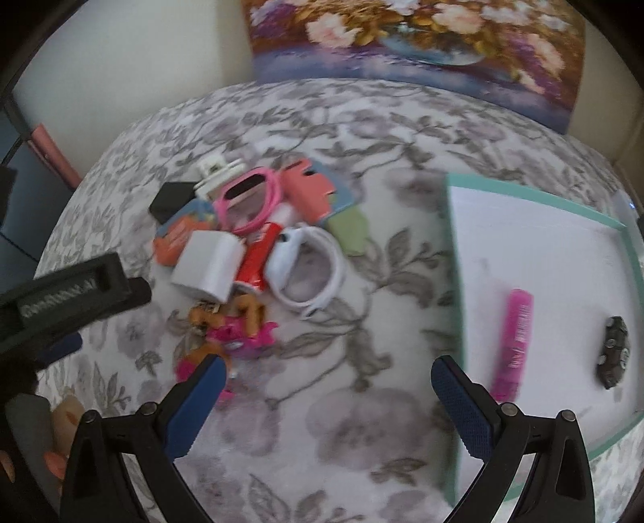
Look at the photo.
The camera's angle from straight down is 29 degrees.
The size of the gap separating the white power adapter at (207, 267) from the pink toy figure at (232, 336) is 0.9 centimetres.
